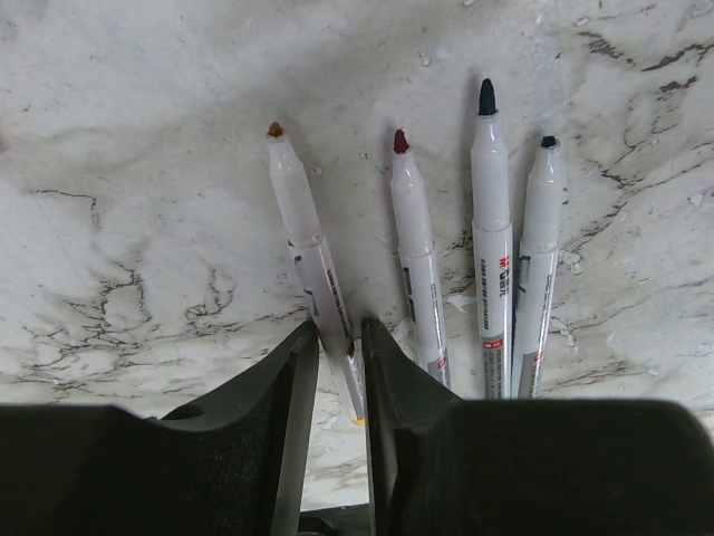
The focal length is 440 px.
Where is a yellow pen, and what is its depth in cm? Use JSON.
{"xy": [295, 201], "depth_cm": 10.3}
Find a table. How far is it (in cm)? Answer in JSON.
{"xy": [135, 225], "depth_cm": 11.7}
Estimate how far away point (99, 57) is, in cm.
8.6
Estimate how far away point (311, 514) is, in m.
0.297
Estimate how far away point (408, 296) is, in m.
0.127
